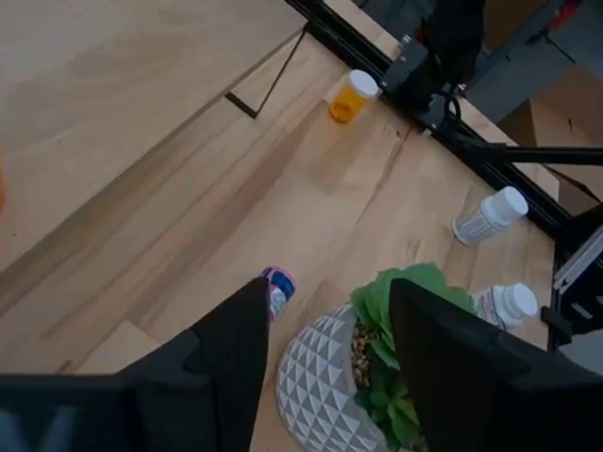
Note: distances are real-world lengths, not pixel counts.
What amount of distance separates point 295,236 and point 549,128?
2346 mm

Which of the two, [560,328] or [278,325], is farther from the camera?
[560,328]

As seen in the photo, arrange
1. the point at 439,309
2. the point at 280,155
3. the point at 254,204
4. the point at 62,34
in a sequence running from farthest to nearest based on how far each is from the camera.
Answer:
1. the point at 280,155
2. the point at 254,204
3. the point at 62,34
4. the point at 439,309

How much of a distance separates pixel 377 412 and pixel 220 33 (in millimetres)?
317

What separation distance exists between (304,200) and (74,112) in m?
0.294

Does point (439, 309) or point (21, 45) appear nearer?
point (439, 309)

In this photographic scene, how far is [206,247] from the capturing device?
0.409m

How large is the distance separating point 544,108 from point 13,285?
2761mm

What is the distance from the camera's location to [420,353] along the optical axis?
86 mm

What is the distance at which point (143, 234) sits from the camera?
386mm

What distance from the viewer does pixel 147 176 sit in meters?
0.415

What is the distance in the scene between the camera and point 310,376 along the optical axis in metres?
0.309

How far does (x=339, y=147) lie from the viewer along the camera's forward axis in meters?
0.576

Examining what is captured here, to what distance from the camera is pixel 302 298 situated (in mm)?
433

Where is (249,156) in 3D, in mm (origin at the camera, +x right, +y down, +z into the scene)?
(-63, -84, 491)

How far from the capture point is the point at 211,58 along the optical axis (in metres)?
0.323

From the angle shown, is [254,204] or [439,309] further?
[254,204]

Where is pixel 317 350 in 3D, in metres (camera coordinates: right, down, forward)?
(0.012, 0.095, 0.309)

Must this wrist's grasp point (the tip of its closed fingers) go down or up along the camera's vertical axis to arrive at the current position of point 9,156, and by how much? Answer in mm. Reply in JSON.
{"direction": "up", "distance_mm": 58}

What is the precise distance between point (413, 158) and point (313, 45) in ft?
0.810

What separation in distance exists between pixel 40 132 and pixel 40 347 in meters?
0.173

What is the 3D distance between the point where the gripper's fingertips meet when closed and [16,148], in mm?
207

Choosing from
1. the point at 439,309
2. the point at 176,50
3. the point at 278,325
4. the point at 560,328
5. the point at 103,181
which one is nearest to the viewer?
the point at 439,309

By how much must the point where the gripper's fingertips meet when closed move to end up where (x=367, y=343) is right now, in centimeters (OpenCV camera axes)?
(3.7, 6.2, 17.4)

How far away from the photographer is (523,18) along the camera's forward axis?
217.6 centimetres

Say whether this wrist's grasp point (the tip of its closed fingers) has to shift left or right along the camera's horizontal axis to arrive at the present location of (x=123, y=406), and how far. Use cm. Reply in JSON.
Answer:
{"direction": "left", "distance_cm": 2.4}

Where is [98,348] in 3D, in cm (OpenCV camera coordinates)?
(-16.4, 9.9, 32.3)
